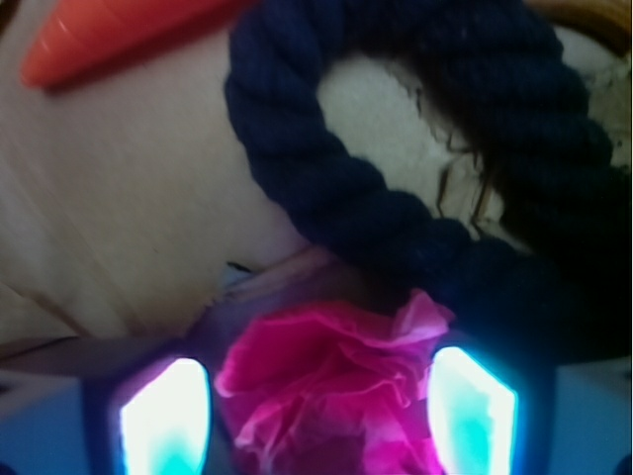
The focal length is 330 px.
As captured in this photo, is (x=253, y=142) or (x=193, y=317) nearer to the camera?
(x=253, y=142)

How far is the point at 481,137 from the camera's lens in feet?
0.199

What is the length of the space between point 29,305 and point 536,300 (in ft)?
0.404

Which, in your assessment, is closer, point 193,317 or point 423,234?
point 423,234

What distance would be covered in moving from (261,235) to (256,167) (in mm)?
19

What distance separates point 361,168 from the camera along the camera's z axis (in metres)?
0.060

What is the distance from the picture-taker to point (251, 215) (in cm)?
7.7

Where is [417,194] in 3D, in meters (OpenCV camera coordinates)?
(0.025, -0.010, 0.069)

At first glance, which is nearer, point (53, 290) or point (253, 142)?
point (253, 142)

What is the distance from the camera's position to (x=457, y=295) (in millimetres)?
63

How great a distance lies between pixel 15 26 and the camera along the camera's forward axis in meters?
0.073

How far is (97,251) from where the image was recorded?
3.24 inches

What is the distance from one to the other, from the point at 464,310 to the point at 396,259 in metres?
0.018

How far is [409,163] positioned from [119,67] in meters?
0.070

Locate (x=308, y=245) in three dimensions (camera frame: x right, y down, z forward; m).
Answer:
(0.002, 0.001, 0.077)

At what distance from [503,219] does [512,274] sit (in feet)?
0.038

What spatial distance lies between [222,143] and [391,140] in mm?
37

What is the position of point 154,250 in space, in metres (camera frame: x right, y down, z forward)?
(-0.037, 0.002, 0.081)

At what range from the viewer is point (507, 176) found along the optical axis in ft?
0.198

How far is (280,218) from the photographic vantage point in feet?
0.250

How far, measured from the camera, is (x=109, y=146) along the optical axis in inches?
3.02
